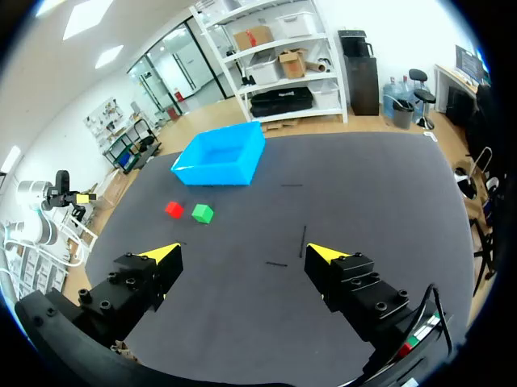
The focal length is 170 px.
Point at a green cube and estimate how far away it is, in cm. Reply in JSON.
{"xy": [202, 213], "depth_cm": 35.0}
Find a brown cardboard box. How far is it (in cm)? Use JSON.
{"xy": [245, 42], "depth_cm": 119.7}
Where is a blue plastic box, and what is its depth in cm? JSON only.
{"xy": [221, 156], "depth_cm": 51.3}
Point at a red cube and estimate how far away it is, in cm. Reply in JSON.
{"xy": [174, 210], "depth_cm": 40.0}
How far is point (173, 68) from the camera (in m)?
3.081
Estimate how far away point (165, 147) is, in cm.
282.1
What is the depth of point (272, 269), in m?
0.249
